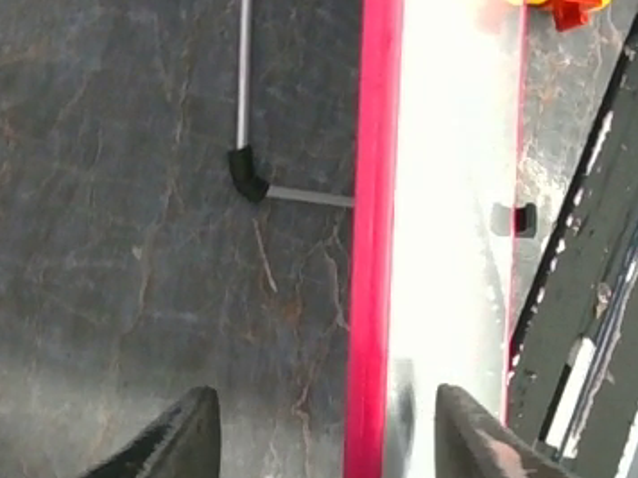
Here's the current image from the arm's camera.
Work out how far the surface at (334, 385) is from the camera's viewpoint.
Around 371 millimeters
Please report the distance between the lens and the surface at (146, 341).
Around 323 millimeters
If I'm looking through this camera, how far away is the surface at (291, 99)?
Around 364 millimeters
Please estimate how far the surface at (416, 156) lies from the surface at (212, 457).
Around 63 millimeters
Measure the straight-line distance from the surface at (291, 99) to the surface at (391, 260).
Around 252 millimeters
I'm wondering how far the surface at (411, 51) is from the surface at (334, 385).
Around 263 millimeters
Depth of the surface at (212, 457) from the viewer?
Around 132 millimeters
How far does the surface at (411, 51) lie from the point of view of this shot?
Around 128 millimeters
